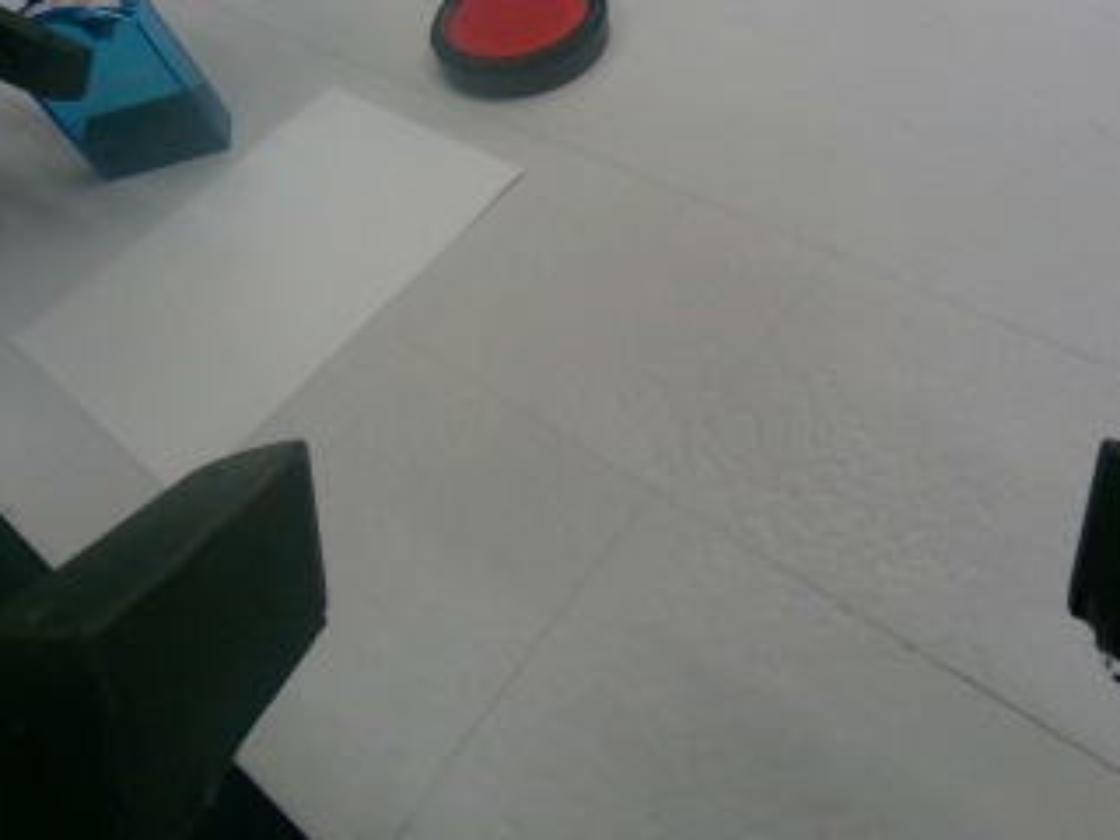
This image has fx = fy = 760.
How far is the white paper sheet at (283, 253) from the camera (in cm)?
25.3
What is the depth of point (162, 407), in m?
0.229
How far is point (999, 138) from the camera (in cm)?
23.8
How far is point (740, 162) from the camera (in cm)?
24.9
